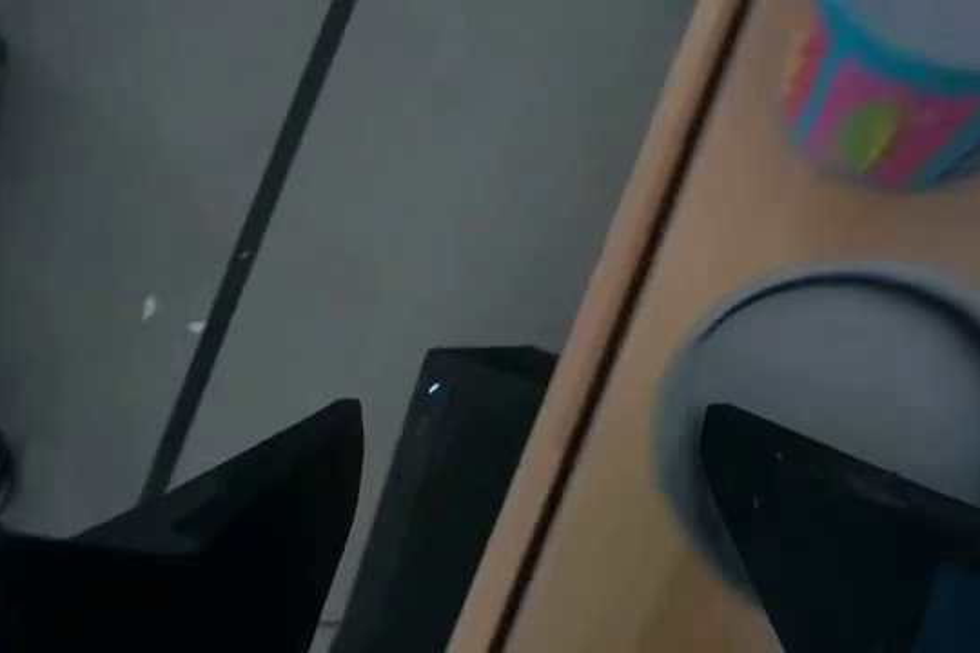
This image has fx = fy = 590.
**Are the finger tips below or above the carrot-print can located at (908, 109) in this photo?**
below

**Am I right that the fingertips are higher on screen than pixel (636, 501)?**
yes

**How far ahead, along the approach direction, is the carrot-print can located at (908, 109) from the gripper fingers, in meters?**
0.029 m

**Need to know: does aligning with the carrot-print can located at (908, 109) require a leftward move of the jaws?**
no

